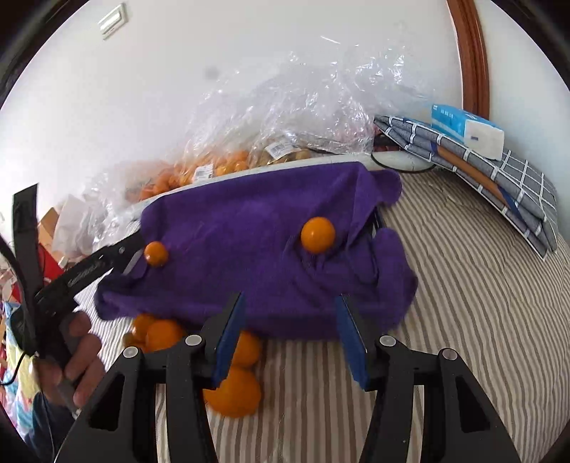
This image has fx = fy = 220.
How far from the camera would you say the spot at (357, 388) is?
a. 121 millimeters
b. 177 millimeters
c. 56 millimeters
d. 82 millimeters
a

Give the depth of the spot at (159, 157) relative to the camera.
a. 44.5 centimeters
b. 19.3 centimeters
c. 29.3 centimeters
a

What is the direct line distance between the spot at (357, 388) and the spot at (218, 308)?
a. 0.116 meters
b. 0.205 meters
a

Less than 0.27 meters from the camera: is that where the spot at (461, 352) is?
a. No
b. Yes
b

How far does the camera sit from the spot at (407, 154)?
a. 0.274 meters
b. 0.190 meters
a

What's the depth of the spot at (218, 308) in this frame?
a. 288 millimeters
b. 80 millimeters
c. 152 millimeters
c

